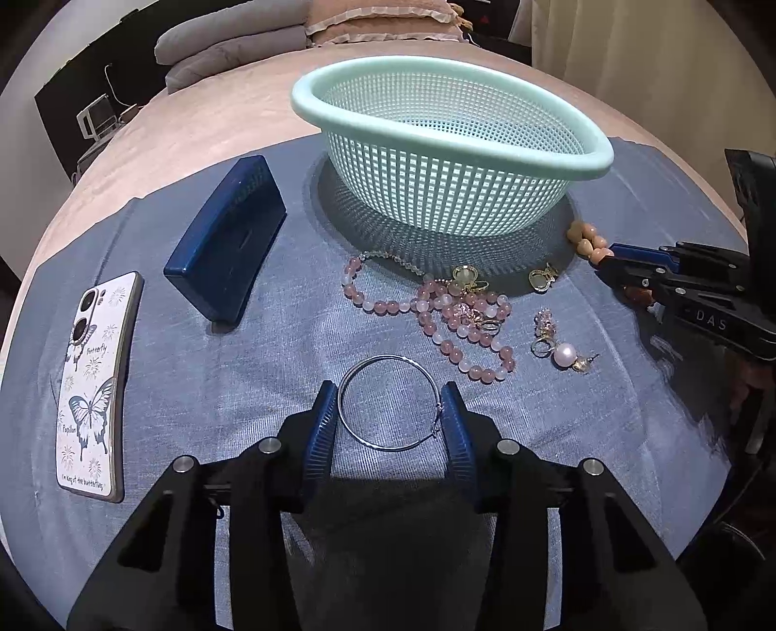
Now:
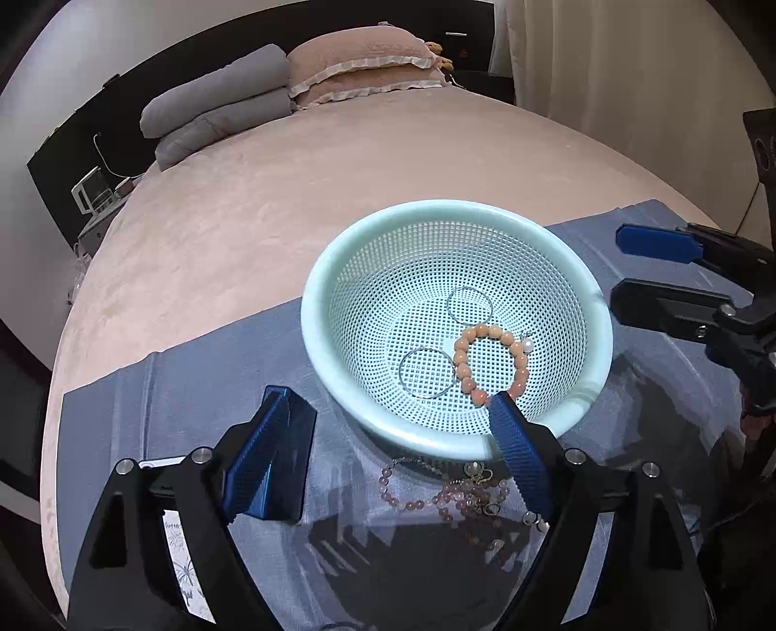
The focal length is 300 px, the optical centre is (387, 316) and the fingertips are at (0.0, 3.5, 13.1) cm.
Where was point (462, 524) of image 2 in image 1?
[449, 339]
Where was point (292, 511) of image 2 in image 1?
[229, 309]
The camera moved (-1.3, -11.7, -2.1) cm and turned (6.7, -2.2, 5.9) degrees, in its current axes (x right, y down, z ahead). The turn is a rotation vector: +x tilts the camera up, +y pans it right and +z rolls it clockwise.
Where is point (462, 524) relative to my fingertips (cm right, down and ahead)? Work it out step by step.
In image 1: (449, 339)
Lens distortion: too large to triangulate
Estimated depth: about 16.3 cm
Right of the camera: about 5.1 cm
Down from the camera: about 14.1 cm
From the fingertips = (right, down, depth) - fingertips = (5.1, 14.1, 16.3) - (0.0, 3.5, 13.1) = (5.1, 10.6, 3.2) cm
Between the fingers? no
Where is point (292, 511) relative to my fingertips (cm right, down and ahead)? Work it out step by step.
In image 1: (229, 309)
Lens distortion: too large to triangulate
Estimated depth: about 16.8 cm
Right of the camera: about -6.6 cm
Down from the camera: about 13.5 cm
From the fingertips = (right, down, depth) - fingertips = (-6.6, 13.5, 16.8) - (0.0, 3.5, 13.1) = (-6.6, 10.0, 3.7) cm
Between the fingers? no
